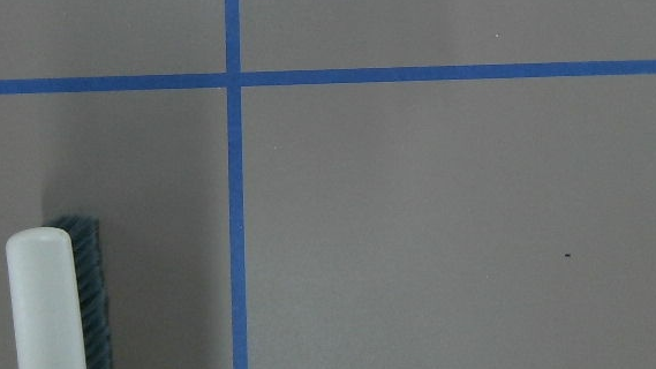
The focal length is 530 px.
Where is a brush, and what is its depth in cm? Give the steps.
Pixel: (55, 277)
Edge pixels: (14, 320), (106, 310)
Apparent size = √((106 - 14)² + (320 - 310)²) = 93 px
True size ≈ 5.7 cm
Distance from the camera = focal length × true size / apparent size = 530 × 5.7 / 93 = 32.5 cm
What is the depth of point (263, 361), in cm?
36.2
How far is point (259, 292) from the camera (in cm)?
36.4
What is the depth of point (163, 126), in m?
0.365
